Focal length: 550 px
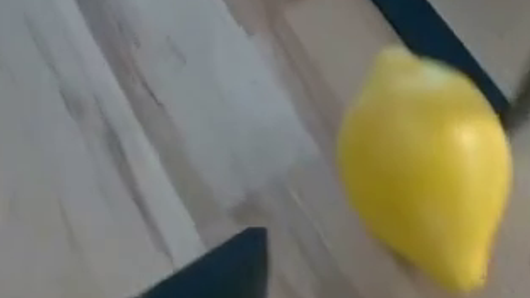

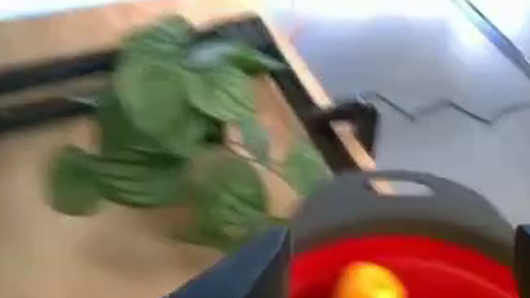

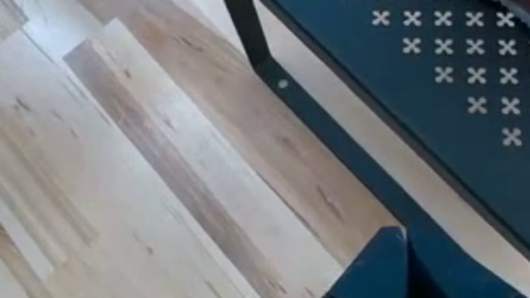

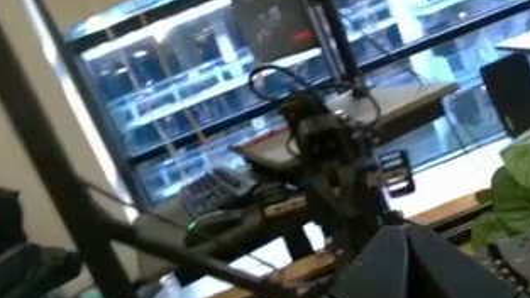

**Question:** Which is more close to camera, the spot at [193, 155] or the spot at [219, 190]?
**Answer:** Should be the spot at [219, 190].

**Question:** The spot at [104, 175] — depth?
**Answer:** Estimated at 3989 mm.

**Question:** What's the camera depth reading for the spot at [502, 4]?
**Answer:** About 3693 mm.

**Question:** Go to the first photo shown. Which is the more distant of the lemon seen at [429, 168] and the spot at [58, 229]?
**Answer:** Farther: the spot at [58, 229]

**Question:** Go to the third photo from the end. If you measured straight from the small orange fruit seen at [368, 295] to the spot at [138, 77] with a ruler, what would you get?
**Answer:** ~257 mm

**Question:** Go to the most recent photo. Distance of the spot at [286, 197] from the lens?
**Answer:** It's roughly 1169 mm from the lens.

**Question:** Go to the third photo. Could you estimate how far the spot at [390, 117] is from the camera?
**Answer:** 187 mm.

